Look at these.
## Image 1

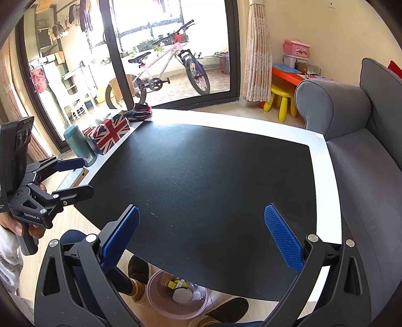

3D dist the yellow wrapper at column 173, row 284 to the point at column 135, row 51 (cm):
190.0
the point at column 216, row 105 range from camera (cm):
153.9
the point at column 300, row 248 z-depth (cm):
6.1
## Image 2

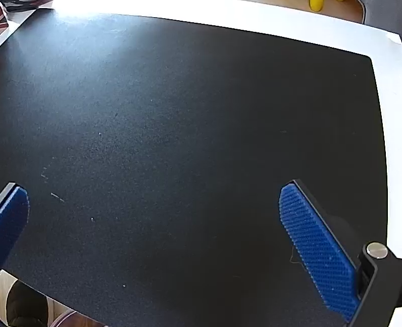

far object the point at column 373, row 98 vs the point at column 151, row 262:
point at column 373, row 98
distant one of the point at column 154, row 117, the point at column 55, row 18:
point at column 55, row 18
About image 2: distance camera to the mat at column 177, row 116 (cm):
37.3
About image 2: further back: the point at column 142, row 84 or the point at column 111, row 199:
point at column 142, row 84
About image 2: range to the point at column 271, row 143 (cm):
35.5
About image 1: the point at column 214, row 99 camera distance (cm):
151.6
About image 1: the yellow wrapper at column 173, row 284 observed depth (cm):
50.8
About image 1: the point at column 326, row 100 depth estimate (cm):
38.2
